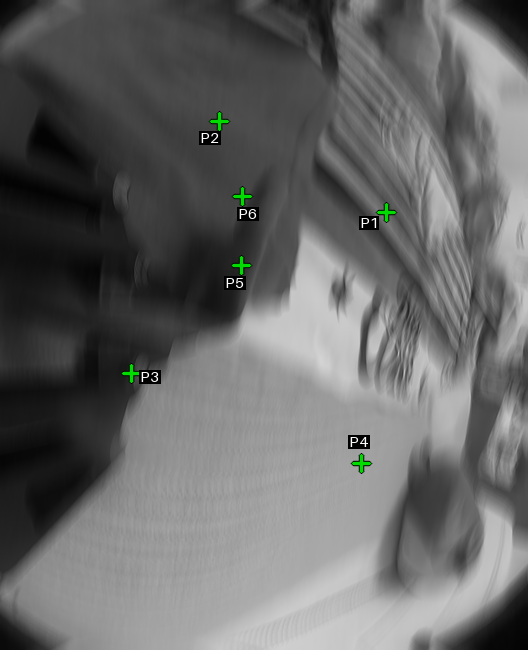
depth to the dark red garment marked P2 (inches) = 5.5
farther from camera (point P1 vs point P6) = point P1
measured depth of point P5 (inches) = 4.8
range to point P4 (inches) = 7.6
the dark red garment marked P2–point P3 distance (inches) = 6.9
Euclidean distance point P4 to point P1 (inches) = 12.4
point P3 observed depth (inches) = 2.8
